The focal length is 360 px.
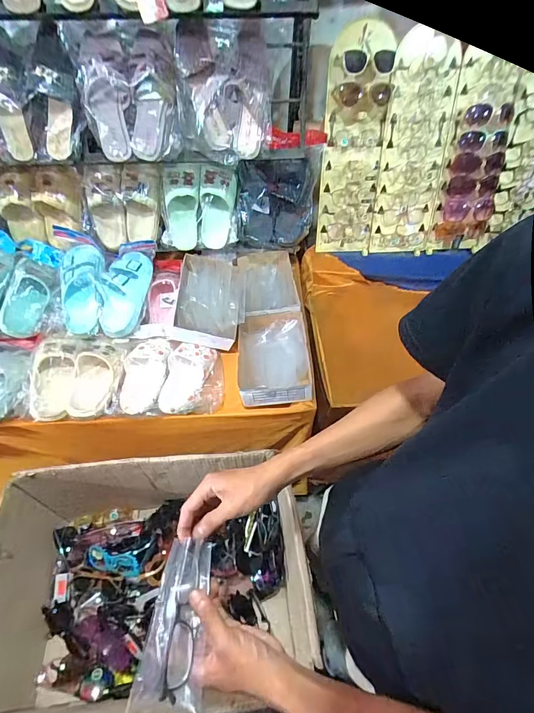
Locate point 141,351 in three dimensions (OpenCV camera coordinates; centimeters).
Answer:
(-30.2, -1.3, 87.6)

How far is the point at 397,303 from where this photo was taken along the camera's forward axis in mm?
1093

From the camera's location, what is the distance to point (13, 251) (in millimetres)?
952

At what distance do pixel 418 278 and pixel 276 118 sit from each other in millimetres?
652

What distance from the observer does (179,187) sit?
0.918m

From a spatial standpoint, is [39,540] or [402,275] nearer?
[39,540]

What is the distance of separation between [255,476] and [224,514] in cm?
5.5

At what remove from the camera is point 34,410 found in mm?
786

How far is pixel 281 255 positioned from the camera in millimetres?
1109

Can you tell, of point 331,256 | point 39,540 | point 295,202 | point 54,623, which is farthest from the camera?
point 331,256

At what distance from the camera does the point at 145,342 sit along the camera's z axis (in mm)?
905

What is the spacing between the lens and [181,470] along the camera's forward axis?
28.73 inches

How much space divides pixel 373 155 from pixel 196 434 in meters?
0.852

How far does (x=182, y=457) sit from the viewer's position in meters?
0.698

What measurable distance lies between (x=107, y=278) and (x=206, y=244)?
0.926 ft

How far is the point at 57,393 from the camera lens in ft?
2.664

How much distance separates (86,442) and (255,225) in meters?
0.697

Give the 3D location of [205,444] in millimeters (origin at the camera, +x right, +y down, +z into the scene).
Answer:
(-153, 219, 914)

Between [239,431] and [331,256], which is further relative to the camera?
[331,256]

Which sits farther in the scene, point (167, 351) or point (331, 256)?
point (331, 256)

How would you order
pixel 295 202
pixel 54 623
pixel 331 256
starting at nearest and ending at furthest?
pixel 54 623 < pixel 295 202 < pixel 331 256

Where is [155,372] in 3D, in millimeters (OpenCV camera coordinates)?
(-260, 38, 849)

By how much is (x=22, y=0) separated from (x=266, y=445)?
3.281ft
